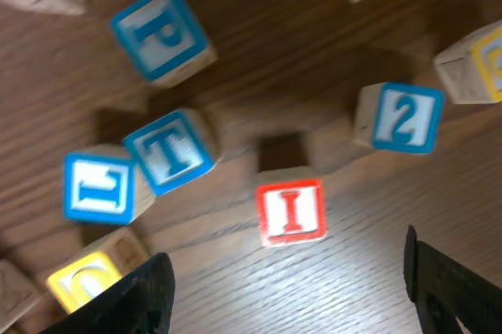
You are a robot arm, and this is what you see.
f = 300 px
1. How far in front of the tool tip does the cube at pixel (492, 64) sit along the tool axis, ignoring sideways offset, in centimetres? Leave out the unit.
7.0
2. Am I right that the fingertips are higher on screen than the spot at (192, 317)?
yes
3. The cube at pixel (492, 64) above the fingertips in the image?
yes
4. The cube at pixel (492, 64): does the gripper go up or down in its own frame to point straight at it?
up
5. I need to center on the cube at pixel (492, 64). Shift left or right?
right
